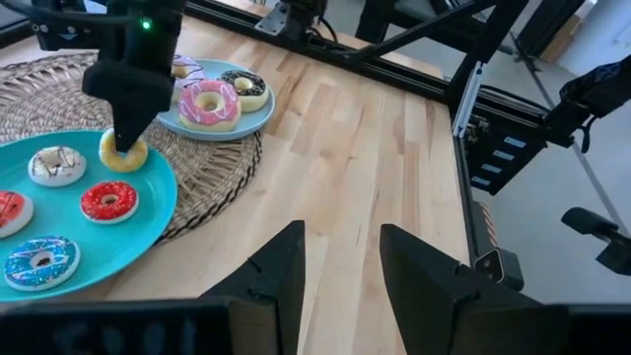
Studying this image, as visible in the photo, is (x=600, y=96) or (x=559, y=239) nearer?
(x=600, y=96)

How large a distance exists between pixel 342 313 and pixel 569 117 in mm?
655

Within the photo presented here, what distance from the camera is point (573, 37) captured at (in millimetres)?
3476

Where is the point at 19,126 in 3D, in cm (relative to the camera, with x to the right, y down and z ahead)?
(-35.4, -6.5, 37.4)

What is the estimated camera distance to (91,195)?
318mm

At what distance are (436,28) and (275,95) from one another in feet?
1.043

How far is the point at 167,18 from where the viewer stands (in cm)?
29.4

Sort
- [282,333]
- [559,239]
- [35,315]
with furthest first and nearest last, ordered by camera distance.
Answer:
[559,239] → [282,333] → [35,315]

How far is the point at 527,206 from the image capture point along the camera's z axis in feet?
5.918

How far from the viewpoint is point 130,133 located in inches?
13.16

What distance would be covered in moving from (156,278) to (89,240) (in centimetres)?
7.5

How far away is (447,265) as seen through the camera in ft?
0.245

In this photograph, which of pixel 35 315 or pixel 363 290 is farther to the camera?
pixel 363 290

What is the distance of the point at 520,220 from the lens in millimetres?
1706

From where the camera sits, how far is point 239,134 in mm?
436

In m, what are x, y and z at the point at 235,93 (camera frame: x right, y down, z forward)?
(-0.116, -0.123, 0.444)

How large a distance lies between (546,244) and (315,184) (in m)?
1.715
